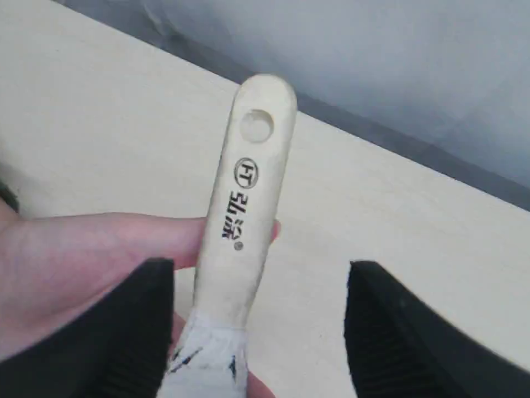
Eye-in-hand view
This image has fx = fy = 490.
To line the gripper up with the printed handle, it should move 0.1 cm to the left and 2.8 cm up.
